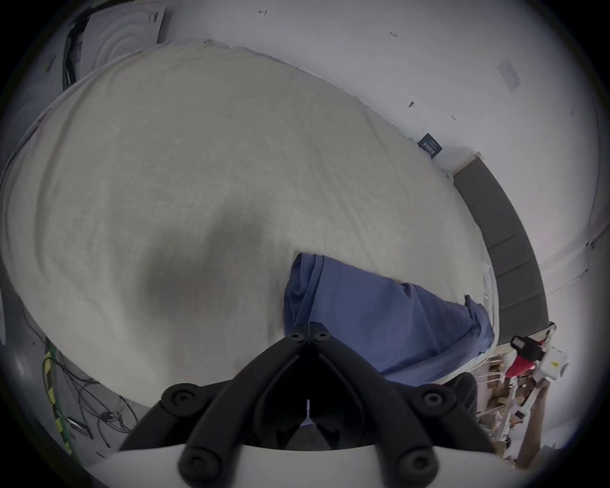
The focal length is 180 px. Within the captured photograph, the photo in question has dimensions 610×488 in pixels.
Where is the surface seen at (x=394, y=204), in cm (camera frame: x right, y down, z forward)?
(16.9, -7.7, 31.2)

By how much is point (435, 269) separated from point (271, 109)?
0.44m

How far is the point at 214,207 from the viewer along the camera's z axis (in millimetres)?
155

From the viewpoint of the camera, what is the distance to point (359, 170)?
300 millimetres

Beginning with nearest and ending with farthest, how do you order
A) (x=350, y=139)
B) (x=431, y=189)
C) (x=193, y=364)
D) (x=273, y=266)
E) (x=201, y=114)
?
(x=193, y=364) → (x=273, y=266) → (x=201, y=114) → (x=350, y=139) → (x=431, y=189)

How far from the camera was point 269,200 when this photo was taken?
18.5 centimetres

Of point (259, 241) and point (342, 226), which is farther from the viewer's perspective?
point (342, 226)

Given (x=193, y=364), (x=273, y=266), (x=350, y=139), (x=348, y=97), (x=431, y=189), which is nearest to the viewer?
(x=193, y=364)

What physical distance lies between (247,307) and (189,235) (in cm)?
7.8

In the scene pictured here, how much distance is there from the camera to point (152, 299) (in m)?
0.10

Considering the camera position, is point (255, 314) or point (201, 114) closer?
point (255, 314)

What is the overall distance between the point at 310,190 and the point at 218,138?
0.14 m

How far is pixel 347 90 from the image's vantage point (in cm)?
74.8

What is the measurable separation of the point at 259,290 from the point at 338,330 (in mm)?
79

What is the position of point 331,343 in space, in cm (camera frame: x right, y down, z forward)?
(1.3, 4.7, 7.7)

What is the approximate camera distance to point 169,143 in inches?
6.01

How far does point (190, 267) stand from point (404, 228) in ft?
1.06

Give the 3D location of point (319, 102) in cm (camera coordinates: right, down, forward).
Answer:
(3.9, -37.9, 38.5)

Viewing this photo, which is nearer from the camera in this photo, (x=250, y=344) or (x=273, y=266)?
(x=250, y=344)

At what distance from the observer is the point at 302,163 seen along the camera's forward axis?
0.765 feet

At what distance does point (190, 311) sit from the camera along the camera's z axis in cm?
11.5

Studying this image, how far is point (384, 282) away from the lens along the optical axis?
0.637 feet

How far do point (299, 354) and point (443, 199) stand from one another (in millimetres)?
749
